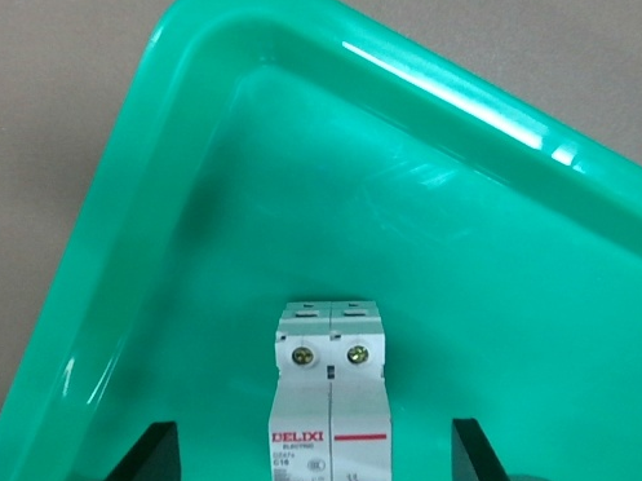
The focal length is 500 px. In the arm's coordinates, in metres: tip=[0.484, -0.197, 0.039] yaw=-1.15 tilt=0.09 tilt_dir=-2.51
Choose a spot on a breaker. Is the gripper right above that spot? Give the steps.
Breaker: pixel (332, 436)
Where the gripper would land: (314, 432)
Gap right in the picture: about 0.005 m
Gap up in the picture: about 0.010 m
Picture right, in the arm's axes = (cos(yaw), sin(yaw)) = (cos(-1.15), sin(-1.15)) = (0.408, -0.913)
Picture up, in the arm's axes = (-sin(yaw), cos(yaw)) = (0.913, 0.408)
Move = gap right * picture right + gap up * picture up = 0.005 * (0.408, -0.913) + 0.010 * (0.913, 0.408) = (0.011, 0.000) m
Target = tip + move = (0.484, -0.197) + (0.011, 0.000) = (0.495, -0.197) m
Length of the move = sqrt(0.011^2 + 0.000^2) = 0.011 m
Lined up (within 0.02 m)? 0.011 < 0.02, so yes
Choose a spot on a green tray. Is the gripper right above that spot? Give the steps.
Green tray: pixel (125, 197)
Where the gripper would land: (314, 432)
Gap right in the picture: about -0.060 m
Gap up in the picture: about 0.076 m
Picture right, in the arm's axes = (cos(yaw), sin(yaw)) = (cos(-1.15), sin(-1.15)) = (0.408, -0.913)
Picture up, in the arm's axes = (-sin(yaw), cos(yaw)) = (0.913, 0.408)
Move = gap right * picture right + gap up * picture up = -0.060 * (0.408, -0.913) + 0.076 * (0.913, 0.408) = (0.045, 0.086) m
Target = tip + move = (0.484, -0.197) + (0.045, 0.086) = (0.529, -0.111) m
Length of the move = sqrt(0.045^2 + 0.086^2) = 0.097 m
Lined up (within 0.02 m)? 0.097 >= 0.02, so no
